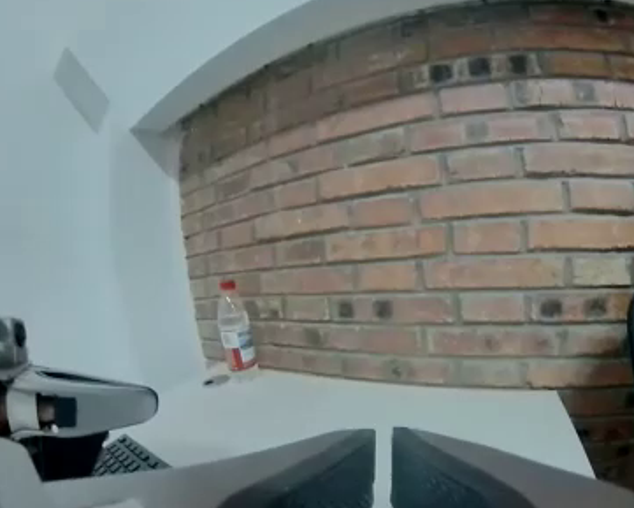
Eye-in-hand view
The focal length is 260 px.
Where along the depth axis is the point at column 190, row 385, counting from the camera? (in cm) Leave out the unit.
59.1
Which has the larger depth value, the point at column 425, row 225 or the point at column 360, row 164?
point at column 360, row 164
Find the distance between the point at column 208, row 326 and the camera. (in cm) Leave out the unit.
75.3
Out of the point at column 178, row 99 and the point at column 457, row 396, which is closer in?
point at column 457, row 396
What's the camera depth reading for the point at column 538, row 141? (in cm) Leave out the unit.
31.9
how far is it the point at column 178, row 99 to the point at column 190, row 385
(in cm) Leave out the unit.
67.1
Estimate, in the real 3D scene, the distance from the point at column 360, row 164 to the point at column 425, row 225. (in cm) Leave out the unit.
16.7
